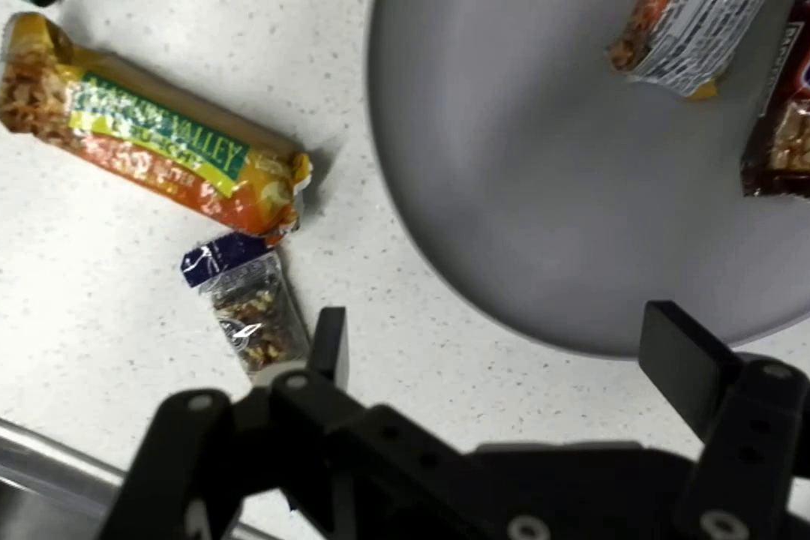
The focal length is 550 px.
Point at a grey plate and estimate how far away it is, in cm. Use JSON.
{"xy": [562, 177], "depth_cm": 24.8}
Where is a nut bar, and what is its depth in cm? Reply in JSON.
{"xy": [82, 100], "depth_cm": 20.9}
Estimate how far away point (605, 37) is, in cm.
22.3
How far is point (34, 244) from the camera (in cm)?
26.2
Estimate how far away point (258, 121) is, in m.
0.239
